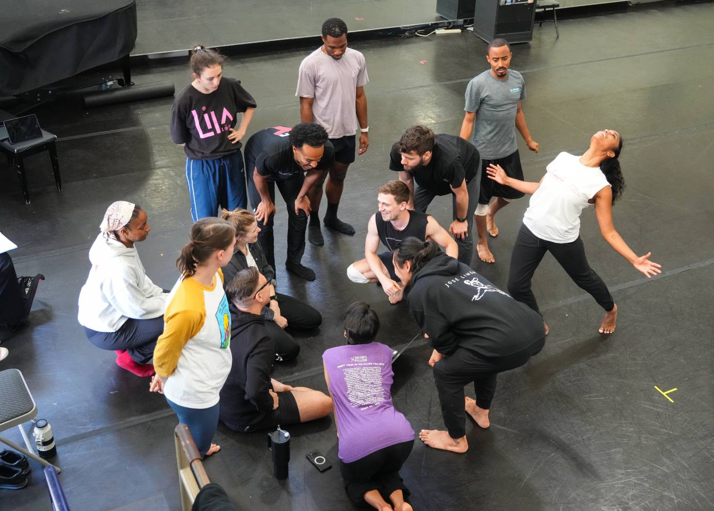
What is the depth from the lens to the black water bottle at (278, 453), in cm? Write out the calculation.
Opposite edges: (279, 427), (279, 480)
True span parallel to the image plane ≈ 24.8 cm
Apparent span = 480 - 427 = 53 px
Focal length ≈ 660 px
Depth = focal length · true span / apparent span = 660 · 24.8 / 53 = 308.8 cm
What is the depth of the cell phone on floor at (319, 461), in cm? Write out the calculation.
Opposite edges: (309, 452), (328, 470)
True span parallel to the image plane ≈ 12.9 cm
Apparent span = √((328 - 309)² + (470 - 452)²) = 26 px
Depth = focal length · true span / apparent span = 660 · 12.9 / 26 = 327.5 cm
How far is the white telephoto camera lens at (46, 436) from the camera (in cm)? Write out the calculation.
Opposite edges: (39, 419), (48, 459)
True span parallel to the image plane ≈ 20.8 cm
Apparent span = √((48 - 39)² + (459 - 419)²) = 41 px
Depth = focal length · true span / apparent span = 660 · 20.8 / 41 = 334.8 cm
